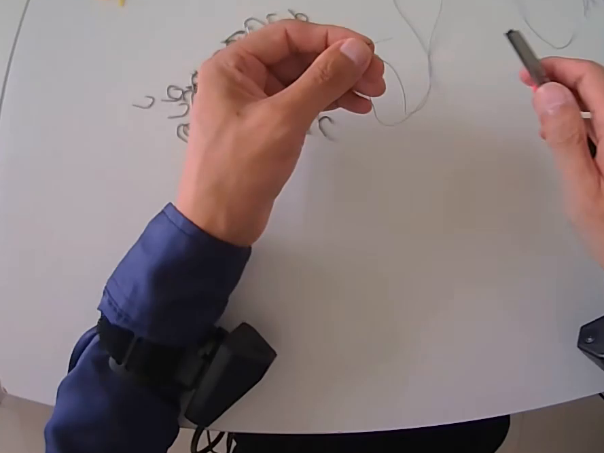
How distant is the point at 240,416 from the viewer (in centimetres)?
27.7

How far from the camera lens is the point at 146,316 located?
0.641 feet

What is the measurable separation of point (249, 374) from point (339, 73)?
168 millimetres

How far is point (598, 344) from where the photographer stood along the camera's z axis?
218 mm

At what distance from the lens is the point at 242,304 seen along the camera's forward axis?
0.271 metres

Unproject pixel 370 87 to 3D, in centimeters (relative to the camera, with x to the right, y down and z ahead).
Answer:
(3.7, -7.7, 21.9)

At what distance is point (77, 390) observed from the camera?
0.204 meters

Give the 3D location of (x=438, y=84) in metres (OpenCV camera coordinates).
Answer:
(0.097, -0.102, 0.274)

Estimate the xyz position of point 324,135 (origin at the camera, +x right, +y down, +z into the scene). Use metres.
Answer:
(0.015, -0.060, 0.274)

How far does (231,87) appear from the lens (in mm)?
194

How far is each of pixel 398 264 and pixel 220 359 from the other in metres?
0.129

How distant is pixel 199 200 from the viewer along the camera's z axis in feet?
0.626

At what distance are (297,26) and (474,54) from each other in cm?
15.6

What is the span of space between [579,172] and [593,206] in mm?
18

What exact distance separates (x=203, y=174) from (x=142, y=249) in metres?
0.054

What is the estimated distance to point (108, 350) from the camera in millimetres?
204

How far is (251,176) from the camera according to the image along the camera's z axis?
0.188 metres
